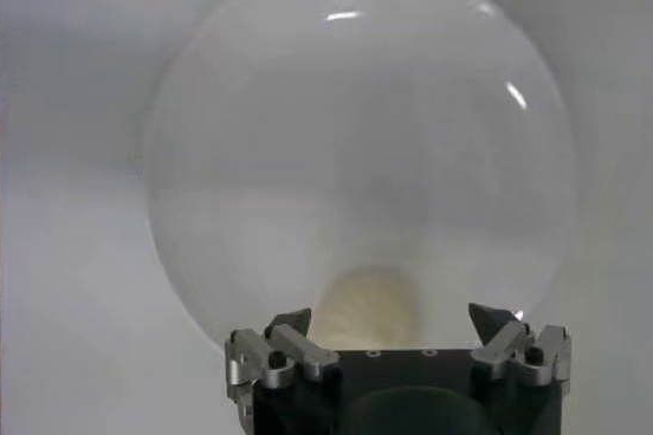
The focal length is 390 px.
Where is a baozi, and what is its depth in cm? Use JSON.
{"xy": [368, 311], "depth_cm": 31.1}
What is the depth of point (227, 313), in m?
0.293
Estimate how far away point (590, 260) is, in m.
0.334
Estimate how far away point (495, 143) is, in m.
0.302
